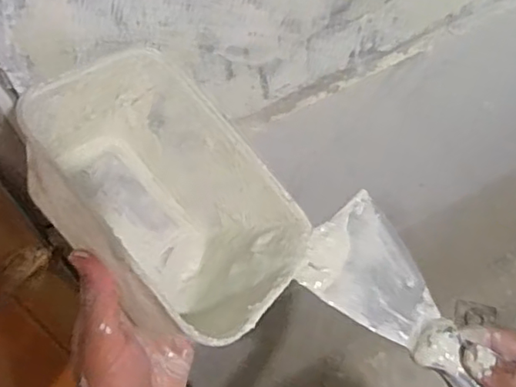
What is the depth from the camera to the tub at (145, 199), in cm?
37.1
